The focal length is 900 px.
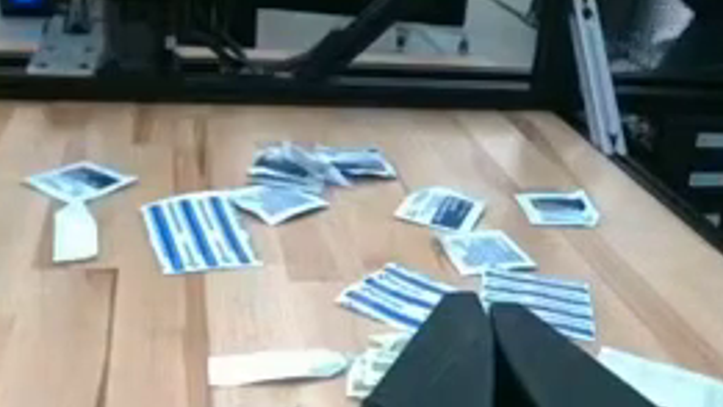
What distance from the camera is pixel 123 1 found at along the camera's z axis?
0.730m

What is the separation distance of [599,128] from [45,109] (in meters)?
0.427

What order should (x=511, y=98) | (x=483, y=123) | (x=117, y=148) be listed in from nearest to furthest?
(x=117, y=148) → (x=483, y=123) → (x=511, y=98)

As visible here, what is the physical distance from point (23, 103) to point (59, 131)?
0.214 ft

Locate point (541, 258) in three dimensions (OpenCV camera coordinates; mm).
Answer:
(106, 32, 521)

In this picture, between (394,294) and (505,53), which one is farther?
(505,53)

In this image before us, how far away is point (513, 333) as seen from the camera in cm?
9.5

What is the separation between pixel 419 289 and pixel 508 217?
0.111 meters

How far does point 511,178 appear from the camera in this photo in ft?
2.074

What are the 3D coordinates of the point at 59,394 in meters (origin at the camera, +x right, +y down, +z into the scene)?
(-0.125, 0.079, 0.383)

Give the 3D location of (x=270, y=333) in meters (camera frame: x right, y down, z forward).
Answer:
(-0.043, 0.062, 0.435)

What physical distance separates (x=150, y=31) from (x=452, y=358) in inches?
27.08

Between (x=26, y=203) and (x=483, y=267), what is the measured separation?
0.269m

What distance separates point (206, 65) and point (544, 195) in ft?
1.046

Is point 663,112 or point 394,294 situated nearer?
point 394,294

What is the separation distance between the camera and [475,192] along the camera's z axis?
0.603 m

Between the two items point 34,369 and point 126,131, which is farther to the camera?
point 126,131

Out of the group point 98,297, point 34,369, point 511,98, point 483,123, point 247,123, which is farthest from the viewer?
point 511,98

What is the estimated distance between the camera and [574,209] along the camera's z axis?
0.581 m

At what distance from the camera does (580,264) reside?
20.37 inches

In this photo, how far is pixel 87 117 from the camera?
66.1 centimetres

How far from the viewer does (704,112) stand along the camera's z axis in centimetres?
83.2

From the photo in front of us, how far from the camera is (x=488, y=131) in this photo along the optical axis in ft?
2.314
